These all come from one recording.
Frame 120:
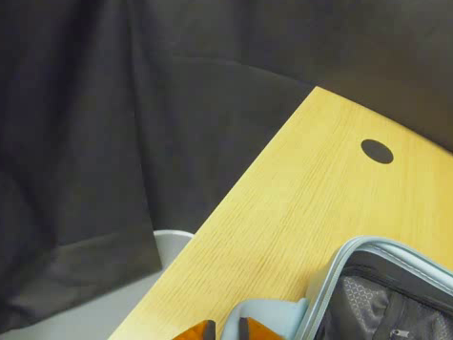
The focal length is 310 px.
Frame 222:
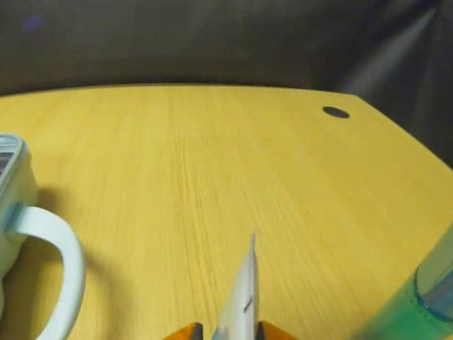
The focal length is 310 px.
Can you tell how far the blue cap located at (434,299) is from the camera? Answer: That's 85mm.
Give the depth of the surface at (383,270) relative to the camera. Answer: That's 231mm.
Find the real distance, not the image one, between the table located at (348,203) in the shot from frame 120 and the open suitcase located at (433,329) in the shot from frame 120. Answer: I get 178mm.
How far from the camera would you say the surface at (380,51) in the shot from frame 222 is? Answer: Estimated at 629mm.
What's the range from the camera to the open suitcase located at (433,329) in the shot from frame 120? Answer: It's 177mm away.
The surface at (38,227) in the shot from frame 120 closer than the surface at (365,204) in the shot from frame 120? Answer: no
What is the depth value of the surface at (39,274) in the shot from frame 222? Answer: That's 193mm.
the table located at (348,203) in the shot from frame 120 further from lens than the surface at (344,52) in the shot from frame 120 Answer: no
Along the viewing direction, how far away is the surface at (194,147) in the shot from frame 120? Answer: Roughly 696mm.
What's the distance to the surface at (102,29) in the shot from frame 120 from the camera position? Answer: 443mm.
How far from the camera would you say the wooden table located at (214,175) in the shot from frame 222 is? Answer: About 327mm.
